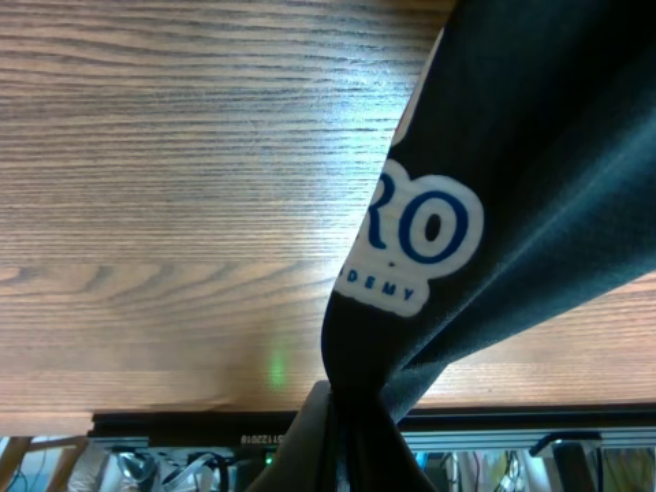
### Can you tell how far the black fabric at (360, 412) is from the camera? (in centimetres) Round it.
8

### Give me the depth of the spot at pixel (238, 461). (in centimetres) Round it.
34

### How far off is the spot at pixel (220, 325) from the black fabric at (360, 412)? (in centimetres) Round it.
20

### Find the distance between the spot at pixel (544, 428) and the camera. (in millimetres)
350

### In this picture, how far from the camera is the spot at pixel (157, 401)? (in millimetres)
355

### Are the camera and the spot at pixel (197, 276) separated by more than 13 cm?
Yes.

